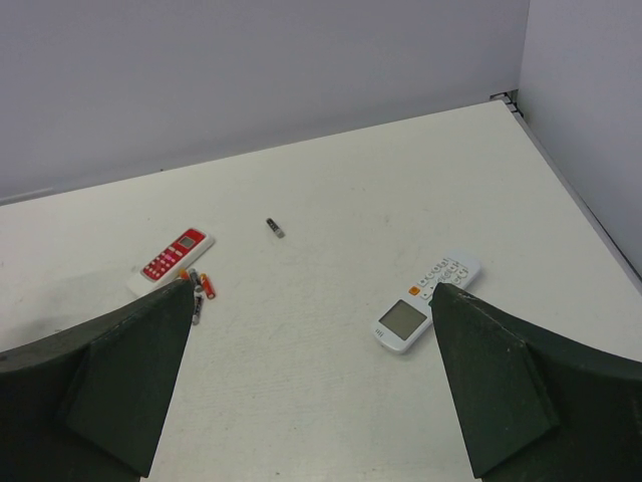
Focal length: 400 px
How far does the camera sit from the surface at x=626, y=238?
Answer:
0.451 m
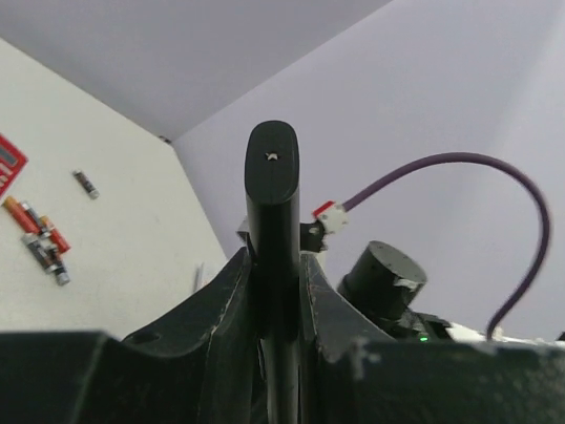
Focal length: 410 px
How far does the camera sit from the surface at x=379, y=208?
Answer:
0.861 m
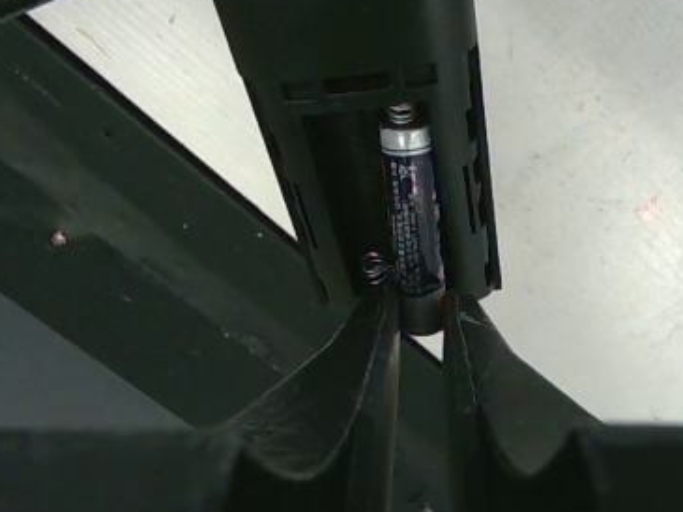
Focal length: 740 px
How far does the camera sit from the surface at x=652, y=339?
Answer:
0.329 m
